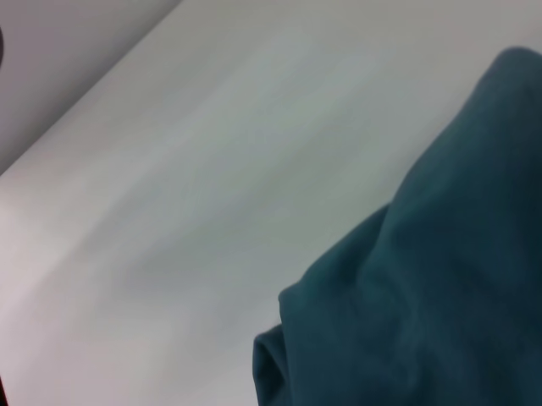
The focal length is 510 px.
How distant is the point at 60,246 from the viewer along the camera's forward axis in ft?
1.582

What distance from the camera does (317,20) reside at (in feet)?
1.602

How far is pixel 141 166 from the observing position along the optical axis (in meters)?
0.495

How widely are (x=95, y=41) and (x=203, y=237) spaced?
0.418 metres

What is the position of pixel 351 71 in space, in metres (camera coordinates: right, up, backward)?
(0.061, 0.108, -0.415)

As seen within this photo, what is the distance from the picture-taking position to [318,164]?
36.8cm

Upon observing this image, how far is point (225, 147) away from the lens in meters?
0.440

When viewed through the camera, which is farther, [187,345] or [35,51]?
[35,51]

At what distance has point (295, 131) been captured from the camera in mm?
404

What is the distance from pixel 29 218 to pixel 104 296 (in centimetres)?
19.7

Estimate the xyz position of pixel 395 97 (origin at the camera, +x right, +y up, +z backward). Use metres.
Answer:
(0.086, 0.077, -0.369)

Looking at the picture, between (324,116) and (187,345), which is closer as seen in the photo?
(187,345)

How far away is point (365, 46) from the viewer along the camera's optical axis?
0.425m

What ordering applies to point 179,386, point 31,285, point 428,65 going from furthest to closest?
1. point 31,285
2. point 428,65
3. point 179,386

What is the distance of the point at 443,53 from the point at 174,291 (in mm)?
258

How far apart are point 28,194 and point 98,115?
4.75 inches

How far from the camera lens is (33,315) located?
17.33 inches
